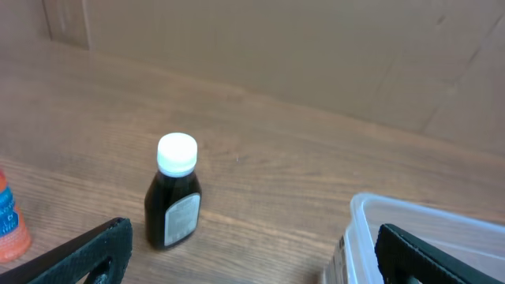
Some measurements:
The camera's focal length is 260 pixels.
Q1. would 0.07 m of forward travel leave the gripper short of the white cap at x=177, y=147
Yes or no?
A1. Yes.

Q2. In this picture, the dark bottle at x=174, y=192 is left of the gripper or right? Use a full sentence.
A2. With respect to the fingers, the dark bottle at x=174, y=192 is located on the left.

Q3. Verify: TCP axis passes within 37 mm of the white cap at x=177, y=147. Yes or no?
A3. No.

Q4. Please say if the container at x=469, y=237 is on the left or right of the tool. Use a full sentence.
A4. To line up with the container at x=469, y=237, the gripper must shift right.

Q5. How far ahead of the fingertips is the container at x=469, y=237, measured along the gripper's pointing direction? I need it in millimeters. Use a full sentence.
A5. Projected onto the approach axis, the distance from the fingertips to the container at x=469, y=237 comes to 92 mm.

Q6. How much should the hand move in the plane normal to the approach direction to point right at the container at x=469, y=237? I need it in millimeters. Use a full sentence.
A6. In the gripper frame, pointing the fingers straight at the container at x=469, y=237 calls for a shift of 188 mm right and 99 mm down.

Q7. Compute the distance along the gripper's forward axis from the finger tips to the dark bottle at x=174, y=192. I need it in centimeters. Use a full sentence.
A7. Projected onto the approach axis, the distance from the fingertips to the dark bottle at x=174, y=192 comes to 9.3 cm.

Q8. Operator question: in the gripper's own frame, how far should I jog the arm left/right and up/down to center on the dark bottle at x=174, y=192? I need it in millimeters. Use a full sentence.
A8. In the end effector's frame, pointing the fingers straight at the dark bottle at x=174, y=192 calls for a shift of 62 mm left and 52 mm down.

